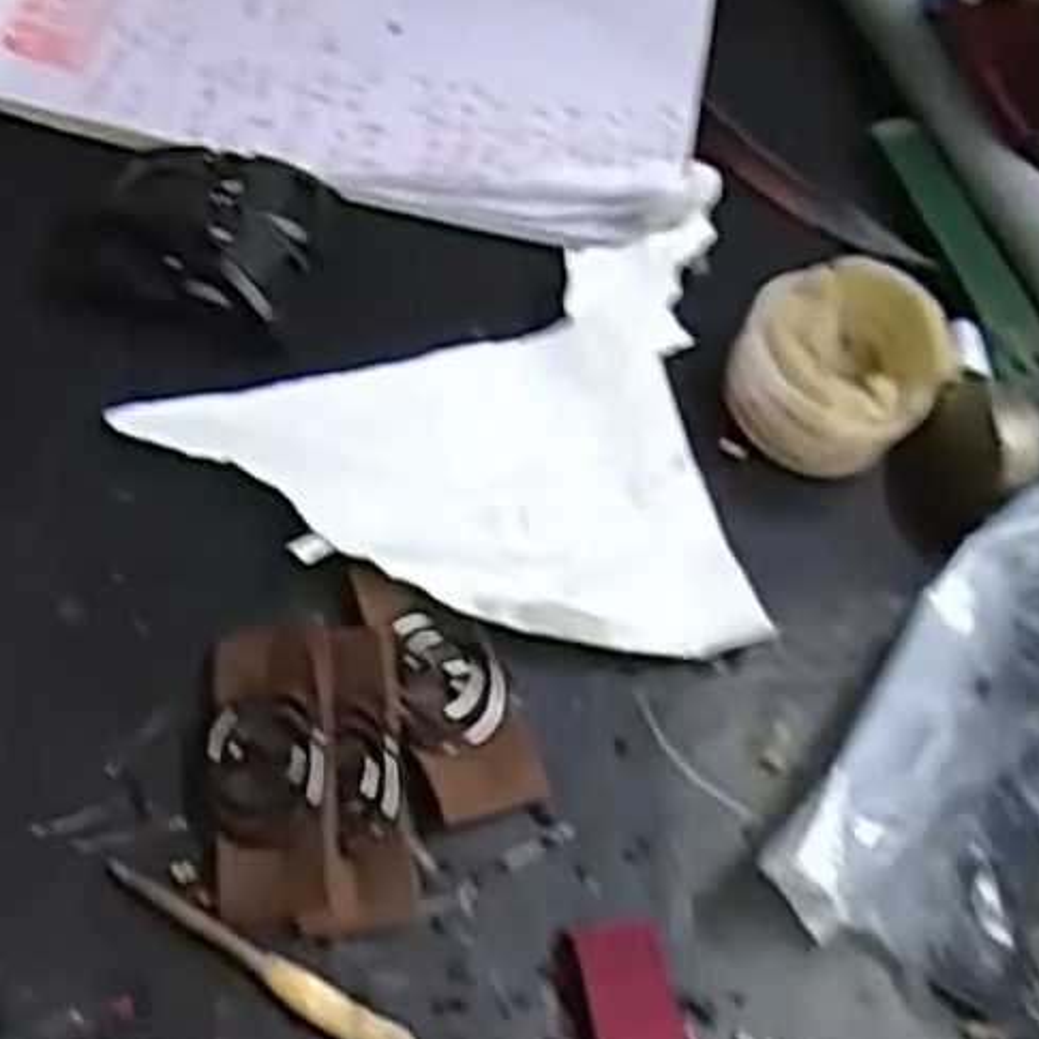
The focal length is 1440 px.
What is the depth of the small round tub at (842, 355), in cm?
35.6
